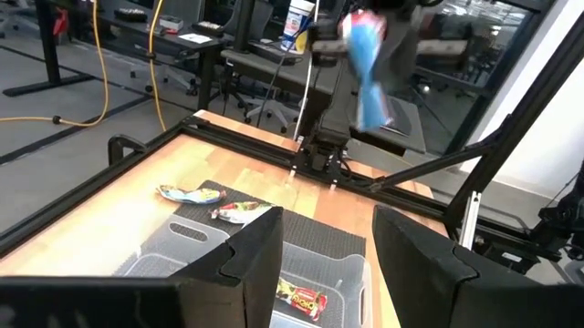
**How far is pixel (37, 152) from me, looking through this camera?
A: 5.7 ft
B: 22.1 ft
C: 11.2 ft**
A

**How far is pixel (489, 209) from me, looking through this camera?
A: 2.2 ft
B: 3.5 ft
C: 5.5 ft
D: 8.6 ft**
D

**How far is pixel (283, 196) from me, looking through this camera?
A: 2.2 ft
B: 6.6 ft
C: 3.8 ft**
A

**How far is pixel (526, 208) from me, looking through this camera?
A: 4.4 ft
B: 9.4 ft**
B

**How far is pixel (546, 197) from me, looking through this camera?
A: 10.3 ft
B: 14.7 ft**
A

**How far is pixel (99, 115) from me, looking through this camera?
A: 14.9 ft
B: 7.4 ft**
B

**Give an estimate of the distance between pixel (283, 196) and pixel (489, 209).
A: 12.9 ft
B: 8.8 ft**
B

